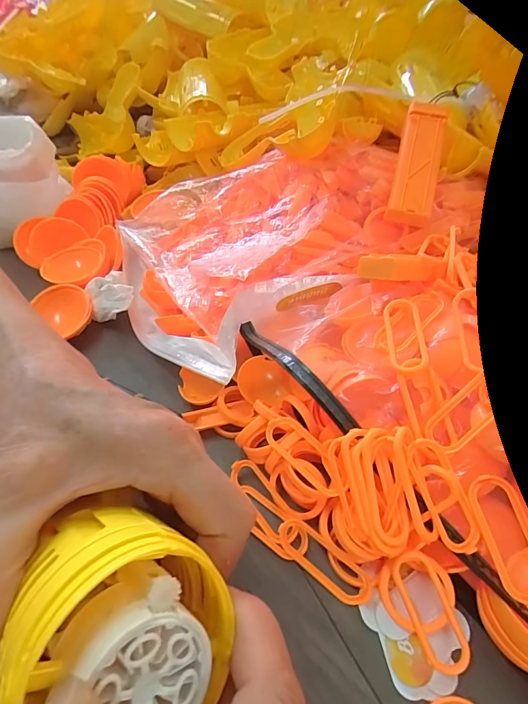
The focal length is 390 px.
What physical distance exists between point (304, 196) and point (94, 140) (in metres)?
0.388

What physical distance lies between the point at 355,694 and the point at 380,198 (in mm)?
314

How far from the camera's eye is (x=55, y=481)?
0.386 ft

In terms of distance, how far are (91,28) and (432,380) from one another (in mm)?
674

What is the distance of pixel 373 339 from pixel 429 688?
0.172 m

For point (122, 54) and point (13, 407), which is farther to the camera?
point (122, 54)

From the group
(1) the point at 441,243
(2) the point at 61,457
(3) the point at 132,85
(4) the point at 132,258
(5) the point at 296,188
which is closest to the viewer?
(2) the point at 61,457

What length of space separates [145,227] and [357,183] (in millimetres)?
191

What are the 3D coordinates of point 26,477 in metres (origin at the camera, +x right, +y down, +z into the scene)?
(-0.070, 0.037, 0.114)

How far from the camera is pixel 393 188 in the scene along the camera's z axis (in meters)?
0.302

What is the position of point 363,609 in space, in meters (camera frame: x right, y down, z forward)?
(0.051, 0.131, 0.197)

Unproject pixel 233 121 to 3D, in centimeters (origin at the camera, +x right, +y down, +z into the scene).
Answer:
(-3.0, -22.6, 37.9)

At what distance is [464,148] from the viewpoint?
33.2cm

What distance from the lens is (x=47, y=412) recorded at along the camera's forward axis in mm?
130

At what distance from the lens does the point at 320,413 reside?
0.237 metres

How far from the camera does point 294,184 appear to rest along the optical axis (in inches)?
13.07

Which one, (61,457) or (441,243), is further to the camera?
(441,243)

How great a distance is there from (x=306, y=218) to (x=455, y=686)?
0.290 meters

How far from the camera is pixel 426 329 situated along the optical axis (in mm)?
231

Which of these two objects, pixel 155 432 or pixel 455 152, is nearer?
pixel 155 432

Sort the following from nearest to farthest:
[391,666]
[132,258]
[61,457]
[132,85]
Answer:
1. [61,457]
2. [391,666]
3. [132,258]
4. [132,85]

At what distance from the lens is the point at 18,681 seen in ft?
0.279

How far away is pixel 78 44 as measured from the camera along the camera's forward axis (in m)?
0.580
